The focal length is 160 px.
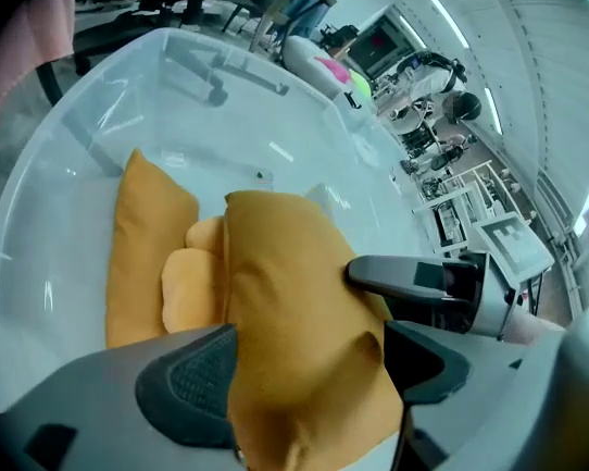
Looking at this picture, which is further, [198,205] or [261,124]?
[261,124]

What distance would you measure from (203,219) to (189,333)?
37.0 centimetres

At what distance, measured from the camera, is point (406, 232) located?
1.275 meters

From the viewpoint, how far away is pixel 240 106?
0.576 m

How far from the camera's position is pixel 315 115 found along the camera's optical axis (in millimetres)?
934

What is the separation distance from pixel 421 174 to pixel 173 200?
420.9 cm

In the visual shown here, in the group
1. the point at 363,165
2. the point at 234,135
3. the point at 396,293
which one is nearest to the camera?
the point at 396,293

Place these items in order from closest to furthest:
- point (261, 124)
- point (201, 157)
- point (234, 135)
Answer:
point (201, 157) → point (234, 135) → point (261, 124)

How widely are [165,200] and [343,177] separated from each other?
81.6cm

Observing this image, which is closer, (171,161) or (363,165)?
(171,161)

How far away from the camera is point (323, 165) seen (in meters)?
0.758

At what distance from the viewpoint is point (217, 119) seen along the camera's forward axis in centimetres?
48.3

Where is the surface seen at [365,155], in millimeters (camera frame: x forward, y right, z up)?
(1025, 487, 574)

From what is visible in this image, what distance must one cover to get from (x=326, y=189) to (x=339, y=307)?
292 millimetres

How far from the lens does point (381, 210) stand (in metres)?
1.045

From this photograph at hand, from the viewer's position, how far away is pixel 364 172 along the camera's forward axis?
1061mm

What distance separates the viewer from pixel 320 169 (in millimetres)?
731

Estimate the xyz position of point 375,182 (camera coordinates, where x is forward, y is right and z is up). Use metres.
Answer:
(1.139, 0.613, 0.418)

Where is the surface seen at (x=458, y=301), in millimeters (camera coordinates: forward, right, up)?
(74, 110, -45)

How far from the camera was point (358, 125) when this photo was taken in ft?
2.707

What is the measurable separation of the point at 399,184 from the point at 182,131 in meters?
1.957

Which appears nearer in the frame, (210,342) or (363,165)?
(210,342)

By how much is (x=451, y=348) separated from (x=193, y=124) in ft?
2.149
